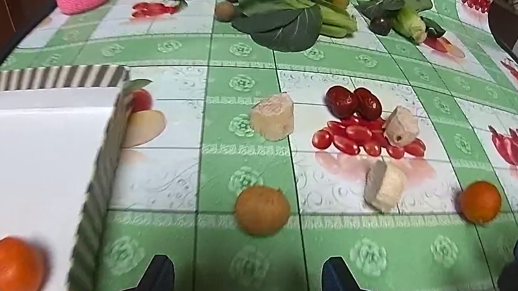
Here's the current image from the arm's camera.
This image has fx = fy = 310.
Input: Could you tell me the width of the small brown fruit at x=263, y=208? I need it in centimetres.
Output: 3 centimetres
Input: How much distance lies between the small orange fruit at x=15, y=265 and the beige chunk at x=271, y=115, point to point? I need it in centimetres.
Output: 17 centimetres
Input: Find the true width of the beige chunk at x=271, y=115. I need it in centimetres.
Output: 3 centimetres
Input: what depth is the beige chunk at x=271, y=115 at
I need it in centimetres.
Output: 19 centimetres
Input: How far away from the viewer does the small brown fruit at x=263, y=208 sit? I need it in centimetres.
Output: 15 centimetres
